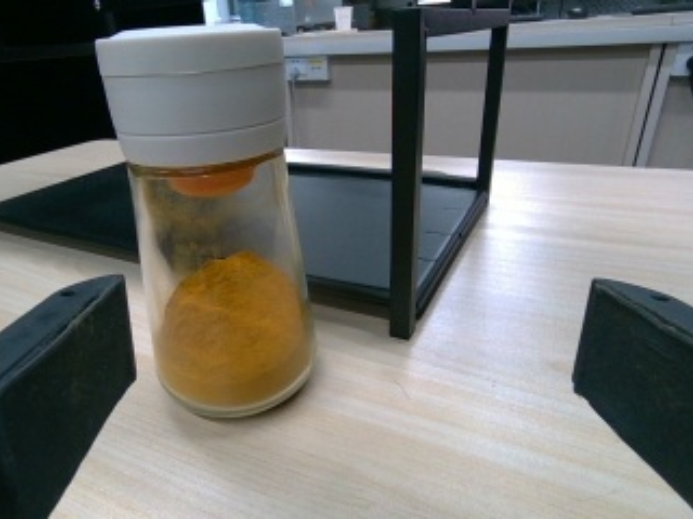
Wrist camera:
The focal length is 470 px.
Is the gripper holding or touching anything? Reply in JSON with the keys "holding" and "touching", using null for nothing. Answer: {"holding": null, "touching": null}
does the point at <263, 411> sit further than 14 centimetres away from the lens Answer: Yes.
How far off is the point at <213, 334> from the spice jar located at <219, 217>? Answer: 4.2 centimetres.
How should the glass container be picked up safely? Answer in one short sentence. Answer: Grip it gently but firmly around its sides and keep it upright, since glass can break.
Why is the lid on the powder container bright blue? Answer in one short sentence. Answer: The lid isn't bright blue; it is white or light grey.
